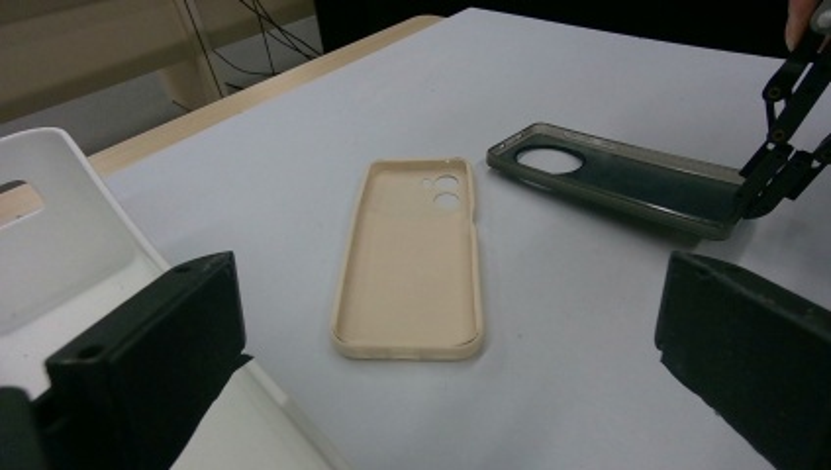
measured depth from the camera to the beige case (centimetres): 24.2
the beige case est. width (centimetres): 8.3
